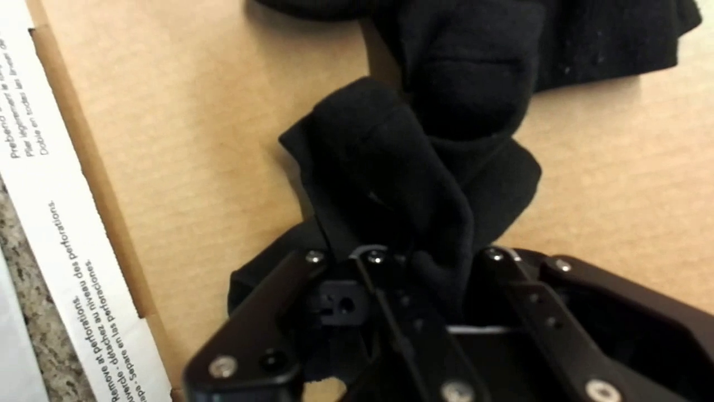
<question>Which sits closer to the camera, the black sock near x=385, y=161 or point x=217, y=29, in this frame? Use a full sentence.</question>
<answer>The nearer to the camera, of the black sock near x=385, y=161 and point x=217, y=29, is the black sock near x=385, y=161.</answer>
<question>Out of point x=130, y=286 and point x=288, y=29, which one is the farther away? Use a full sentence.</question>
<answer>Of point x=130, y=286 and point x=288, y=29, the more remote from the camera is point x=130, y=286.</answer>
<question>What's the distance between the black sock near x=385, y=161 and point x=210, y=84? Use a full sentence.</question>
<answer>The estimated distance from point x=210, y=84 to the black sock near x=385, y=161 is 10cm.</answer>
